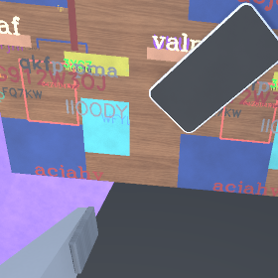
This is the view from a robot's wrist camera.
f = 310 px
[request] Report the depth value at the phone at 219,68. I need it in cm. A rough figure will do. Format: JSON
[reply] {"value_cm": 35}
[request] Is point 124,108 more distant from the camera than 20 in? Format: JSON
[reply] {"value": false}
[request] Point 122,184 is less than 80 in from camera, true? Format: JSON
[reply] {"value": true}
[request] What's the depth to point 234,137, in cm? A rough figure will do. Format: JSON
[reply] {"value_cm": 39}
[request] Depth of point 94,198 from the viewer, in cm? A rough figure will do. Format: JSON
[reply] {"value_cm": 145}
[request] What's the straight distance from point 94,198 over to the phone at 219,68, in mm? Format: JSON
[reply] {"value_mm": 1185}
